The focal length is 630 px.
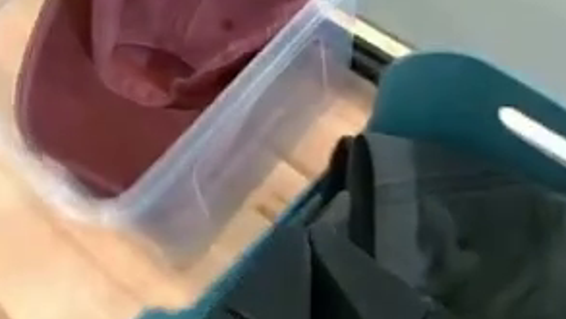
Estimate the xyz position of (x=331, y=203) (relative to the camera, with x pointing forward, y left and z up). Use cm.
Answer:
(36.1, -2.7, -2.5)

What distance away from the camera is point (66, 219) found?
485mm

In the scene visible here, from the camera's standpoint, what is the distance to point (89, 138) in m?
0.452

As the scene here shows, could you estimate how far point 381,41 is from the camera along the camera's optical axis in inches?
20.07

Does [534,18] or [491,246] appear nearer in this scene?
[491,246]

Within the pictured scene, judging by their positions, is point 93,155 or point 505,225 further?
point 93,155

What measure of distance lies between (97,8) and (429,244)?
0.855 feet

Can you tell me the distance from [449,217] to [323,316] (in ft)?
1.085

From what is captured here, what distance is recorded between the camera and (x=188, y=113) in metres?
0.451

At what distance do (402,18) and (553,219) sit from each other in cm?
130.5

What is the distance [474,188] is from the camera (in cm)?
40.5

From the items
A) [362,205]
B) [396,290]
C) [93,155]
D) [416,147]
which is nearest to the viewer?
[396,290]

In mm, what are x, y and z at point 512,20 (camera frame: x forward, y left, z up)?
(1554, -561, 342)

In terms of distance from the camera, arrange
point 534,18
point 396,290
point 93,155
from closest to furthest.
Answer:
1. point 396,290
2. point 93,155
3. point 534,18

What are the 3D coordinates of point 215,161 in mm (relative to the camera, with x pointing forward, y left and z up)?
(387, 42, -1)

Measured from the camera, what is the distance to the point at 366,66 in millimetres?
499

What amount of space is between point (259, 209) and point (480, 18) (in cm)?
127.3

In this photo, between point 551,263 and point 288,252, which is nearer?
point 288,252

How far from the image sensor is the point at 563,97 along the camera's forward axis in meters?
1.439

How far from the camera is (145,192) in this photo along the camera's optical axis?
1.045 feet

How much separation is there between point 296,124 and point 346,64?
6.2cm

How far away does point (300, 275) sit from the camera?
0.084 metres

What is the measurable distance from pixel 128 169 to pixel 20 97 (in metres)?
0.091
